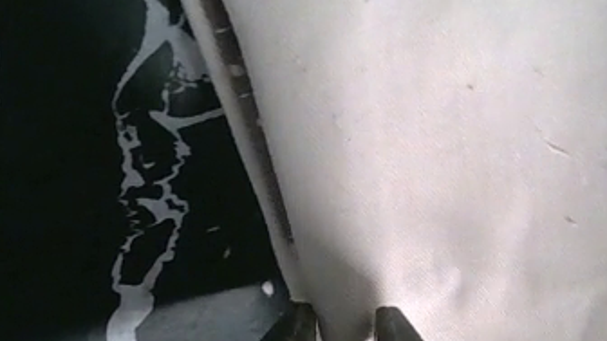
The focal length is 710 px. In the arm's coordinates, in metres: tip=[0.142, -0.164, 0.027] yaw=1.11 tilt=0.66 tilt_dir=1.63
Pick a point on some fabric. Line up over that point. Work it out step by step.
Fabric: pixel (588, 56)
Going straight down, the gripper lands at: (336, 311)
Offset right in the image ≈ 0.056 m
Offset up in the image ≈ 0.048 m
Image right, in the arm's axes = (cos(yaw), sin(yaw)) = (cos(1.11), sin(1.11)) = (0.445, 0.896)
Image up, in the arm's axes = (-sin(yaw), cos(yaw)) = (-0.896, 0.445)
Move = offset right × image right + offset up × image up = 0.056 × (0.445, 0.896) + 0.048 × (-0.896, 0.445) = (-0.018, 0.072) m
Goal = tip + move = (0.142, -0.164) + (-0.018, 0.072) = (0.124, -0.092) m
Distance to move = √((-0.018)² + 0.072²) = 0.074 m
Lined up before moving (within 0.02 m)? 0.074 ≥ 0.02, so no
